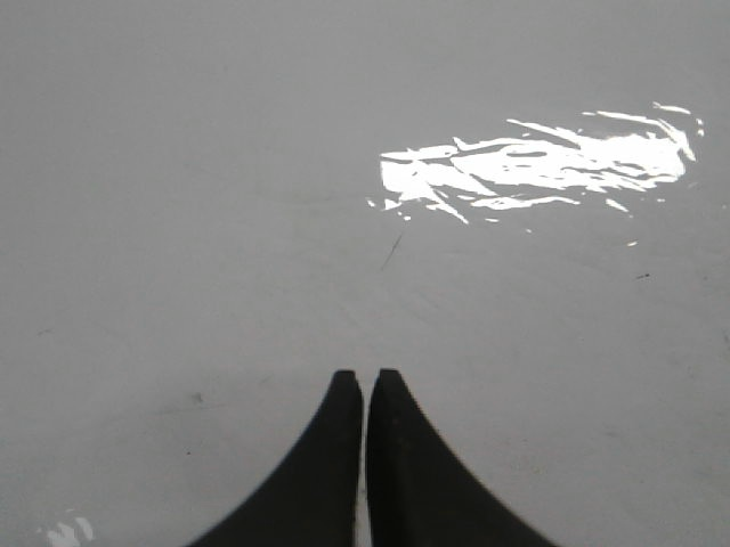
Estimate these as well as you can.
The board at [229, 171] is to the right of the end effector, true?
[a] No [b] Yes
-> [a]
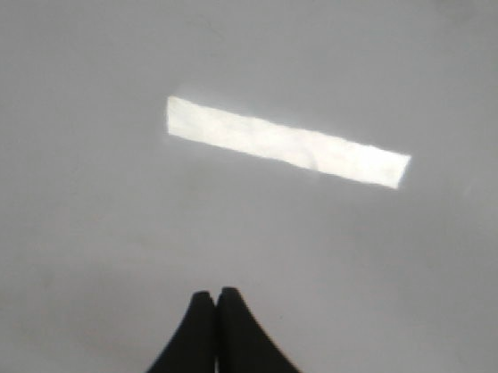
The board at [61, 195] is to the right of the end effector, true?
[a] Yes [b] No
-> [b]
